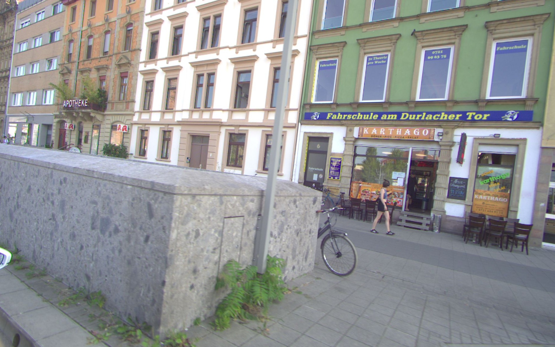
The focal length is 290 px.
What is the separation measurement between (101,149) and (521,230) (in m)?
27.1

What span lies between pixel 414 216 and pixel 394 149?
437 centimetres

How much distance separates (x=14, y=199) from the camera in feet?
12.4

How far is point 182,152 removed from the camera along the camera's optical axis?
18.3 metres

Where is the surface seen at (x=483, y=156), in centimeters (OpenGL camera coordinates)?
(937, 111, -1307)

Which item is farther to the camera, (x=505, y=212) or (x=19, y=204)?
(x=505, y=212)

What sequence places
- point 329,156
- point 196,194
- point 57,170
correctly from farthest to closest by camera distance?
point 329,156
point 57,170
point 196,194

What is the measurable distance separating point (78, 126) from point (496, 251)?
31.0m

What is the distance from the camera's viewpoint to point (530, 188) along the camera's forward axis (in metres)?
9.71

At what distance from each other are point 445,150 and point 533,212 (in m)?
3.32

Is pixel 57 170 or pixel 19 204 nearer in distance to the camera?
pixel 57 170

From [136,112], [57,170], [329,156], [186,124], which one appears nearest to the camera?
[57,170]

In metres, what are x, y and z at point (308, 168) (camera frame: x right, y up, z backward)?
(1.49, 0.63, -14.17)

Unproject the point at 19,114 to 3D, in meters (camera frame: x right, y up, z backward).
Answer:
(-29.88, 7.43, -32.93)

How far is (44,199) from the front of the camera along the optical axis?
333 centimetres

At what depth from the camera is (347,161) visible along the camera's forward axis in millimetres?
12952

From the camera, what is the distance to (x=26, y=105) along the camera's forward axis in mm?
32345

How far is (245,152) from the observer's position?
15.9 metres

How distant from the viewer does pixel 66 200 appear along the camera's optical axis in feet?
9.97

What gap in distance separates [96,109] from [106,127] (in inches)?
62.6

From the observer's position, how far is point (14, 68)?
113 feet

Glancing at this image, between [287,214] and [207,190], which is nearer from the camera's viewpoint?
[207,190]

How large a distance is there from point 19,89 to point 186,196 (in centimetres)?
4379
